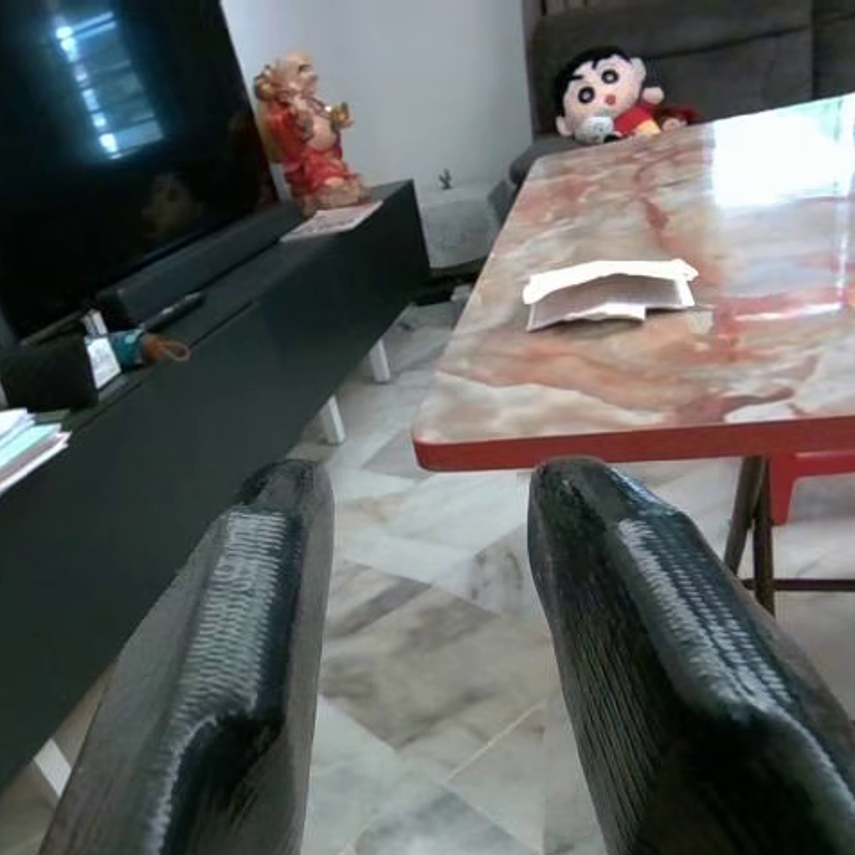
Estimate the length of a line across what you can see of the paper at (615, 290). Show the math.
Physical span ≈ 10.2 cm
Edge pixels: (524, 299), (687, 283)
Apparent span = √((687 − 524)² + (299 − 283)²) = 164 px
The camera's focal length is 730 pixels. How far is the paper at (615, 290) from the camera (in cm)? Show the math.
Depth = focal length × physical span ÷ apparent span = 730 × 10.2 ÷ 164 = 45.4 cm
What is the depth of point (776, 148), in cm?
78.4
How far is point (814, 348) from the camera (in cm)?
37.5
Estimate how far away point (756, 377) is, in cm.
36.3
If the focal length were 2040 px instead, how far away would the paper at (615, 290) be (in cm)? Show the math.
Depth = focal length × physical span ÷ apparent span = 2040 × 10.2 ÷ 164 = 126.9 cm
